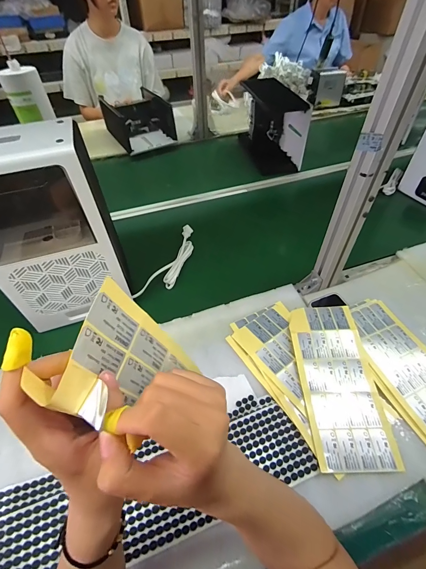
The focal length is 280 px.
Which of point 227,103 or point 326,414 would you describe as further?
point 227,103

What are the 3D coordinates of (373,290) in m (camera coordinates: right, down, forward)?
(0.355, 0.014, 0.627)

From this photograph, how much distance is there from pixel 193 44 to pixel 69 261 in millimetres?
947

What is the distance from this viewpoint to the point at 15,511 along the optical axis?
392mm

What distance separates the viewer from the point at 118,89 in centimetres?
143.8

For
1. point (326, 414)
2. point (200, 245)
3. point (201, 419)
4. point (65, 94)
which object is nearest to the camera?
point (201, 419)

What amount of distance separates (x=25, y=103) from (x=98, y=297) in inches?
47.49

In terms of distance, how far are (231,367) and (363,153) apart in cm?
40.9

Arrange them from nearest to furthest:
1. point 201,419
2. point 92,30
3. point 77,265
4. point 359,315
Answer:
point 201,419, point 77,265, point 359,315, point 92,30

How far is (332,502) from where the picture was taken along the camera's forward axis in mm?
398

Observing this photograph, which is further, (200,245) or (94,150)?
(94,150)

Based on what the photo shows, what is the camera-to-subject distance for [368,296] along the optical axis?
2.011ft

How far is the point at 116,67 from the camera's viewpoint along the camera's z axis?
1378 millimetres

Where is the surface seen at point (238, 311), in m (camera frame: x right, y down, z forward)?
(0.054, 0.056, 0.599)

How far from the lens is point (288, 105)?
100.2 cm

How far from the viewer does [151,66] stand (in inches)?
57.87

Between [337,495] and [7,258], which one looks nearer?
[337,495]

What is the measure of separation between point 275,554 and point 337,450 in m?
0.198

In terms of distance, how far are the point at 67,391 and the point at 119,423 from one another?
0.037 m

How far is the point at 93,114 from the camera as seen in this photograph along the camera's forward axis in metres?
1.519

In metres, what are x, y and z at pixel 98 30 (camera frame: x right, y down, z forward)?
(-0.517, -1.145, 1.279)

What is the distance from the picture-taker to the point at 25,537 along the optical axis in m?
0.375

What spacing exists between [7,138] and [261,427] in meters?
0.576
